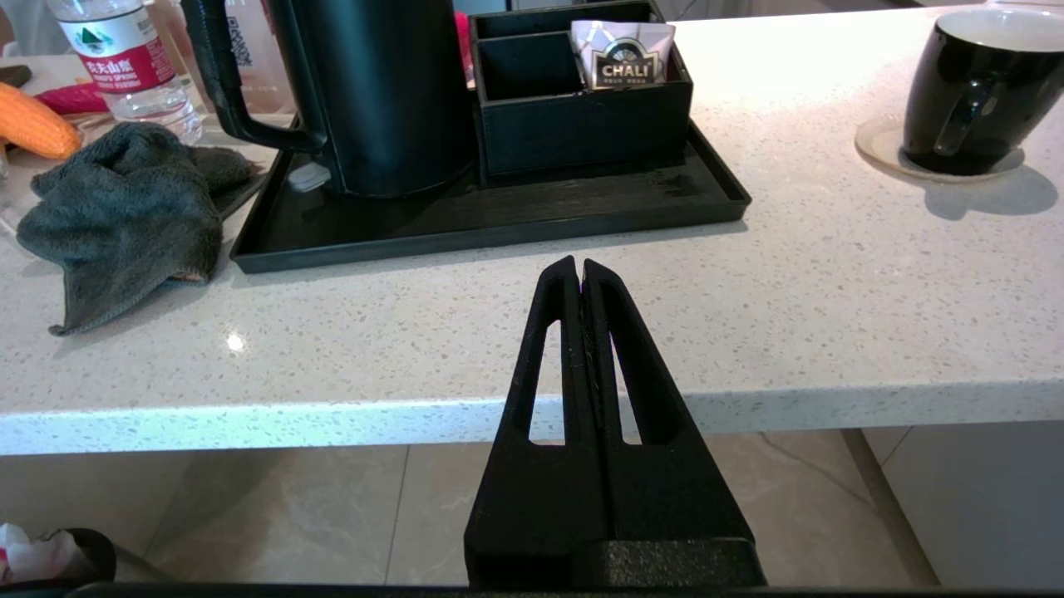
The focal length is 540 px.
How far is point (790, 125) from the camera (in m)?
0.479
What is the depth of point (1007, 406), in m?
0.285
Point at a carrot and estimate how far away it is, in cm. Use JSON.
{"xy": [35, 127], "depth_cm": 47.9}
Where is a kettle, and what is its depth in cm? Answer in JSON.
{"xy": [371, 55], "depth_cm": 35.0}
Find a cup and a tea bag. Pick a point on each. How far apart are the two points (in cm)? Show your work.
Cup: at (987, 84), depth ≈ 34.6 cm
Tea bag: at (622, 48), depth ≈ 42.1 cm
Difference in the image plane ≈ 23.3 cm
Depth difference = 42.1 - 34.6 = 7.5 cm
Total distance = sqrt(difference in the image plane^2 + depth difference^2) = sqrt(23.3^2 + 7.5^2) = 24.5 cm
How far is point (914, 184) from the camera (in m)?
0.403
